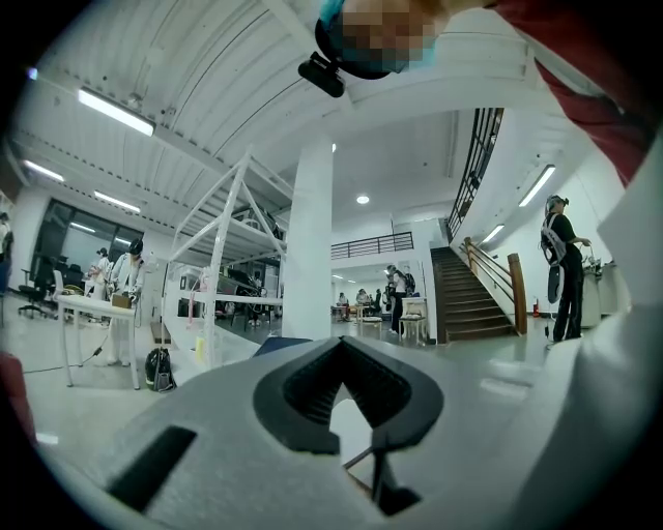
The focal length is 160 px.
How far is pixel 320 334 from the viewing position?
36.43 inches

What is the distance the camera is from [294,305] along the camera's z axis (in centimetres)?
90.3

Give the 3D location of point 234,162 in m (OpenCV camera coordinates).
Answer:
(-1.575, -1.593, 1.968)

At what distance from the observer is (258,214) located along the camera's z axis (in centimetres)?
92.3

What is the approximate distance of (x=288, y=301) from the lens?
91.3 cm

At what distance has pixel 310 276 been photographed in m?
0.958

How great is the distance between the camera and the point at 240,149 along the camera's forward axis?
1.763m

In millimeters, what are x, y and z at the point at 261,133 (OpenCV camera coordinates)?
(-940, -1678, 1564)

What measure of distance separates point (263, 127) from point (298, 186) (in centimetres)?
137.7

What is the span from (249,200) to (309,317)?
80.7cm

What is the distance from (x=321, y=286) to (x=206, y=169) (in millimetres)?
2480

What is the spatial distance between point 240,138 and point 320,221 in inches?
73.22

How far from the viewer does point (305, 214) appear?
100.2cm

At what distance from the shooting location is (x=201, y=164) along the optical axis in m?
1.620

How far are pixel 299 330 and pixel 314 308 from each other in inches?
6.19

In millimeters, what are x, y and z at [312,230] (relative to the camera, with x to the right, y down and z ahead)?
(-147, -216, 1025)

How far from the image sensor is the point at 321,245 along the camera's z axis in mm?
1069
